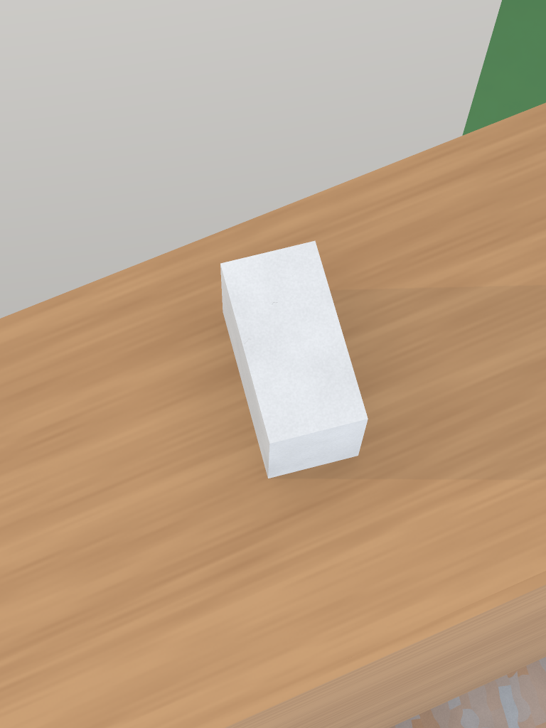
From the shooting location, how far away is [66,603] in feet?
1.550

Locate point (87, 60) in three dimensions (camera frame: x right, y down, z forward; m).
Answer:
(-0.167, -0.273, 1.338)

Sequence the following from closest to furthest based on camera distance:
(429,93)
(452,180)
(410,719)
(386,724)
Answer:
(452,180), (386,724), (410,719), (429,93)

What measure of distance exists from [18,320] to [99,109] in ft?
3.134

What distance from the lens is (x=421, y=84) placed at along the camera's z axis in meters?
1.527

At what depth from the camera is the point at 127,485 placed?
1.591 feet

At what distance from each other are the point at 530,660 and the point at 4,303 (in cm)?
104.1

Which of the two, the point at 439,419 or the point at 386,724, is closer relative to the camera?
the point at 439,419

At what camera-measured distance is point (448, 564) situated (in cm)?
47.8

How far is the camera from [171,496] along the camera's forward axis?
48.4 centimetres

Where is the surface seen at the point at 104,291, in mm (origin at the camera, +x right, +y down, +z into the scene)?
(-57, -25, 506)

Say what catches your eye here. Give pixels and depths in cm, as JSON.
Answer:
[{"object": "block", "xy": [292, 359], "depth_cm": 45.4}]

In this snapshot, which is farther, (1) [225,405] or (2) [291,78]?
(2) [291,78]

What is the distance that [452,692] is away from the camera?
0.900 metres

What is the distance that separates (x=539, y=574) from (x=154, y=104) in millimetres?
1035

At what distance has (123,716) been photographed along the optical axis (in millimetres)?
462

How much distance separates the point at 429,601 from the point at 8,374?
6.20 inches

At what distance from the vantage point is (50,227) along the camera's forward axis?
1.648 metres
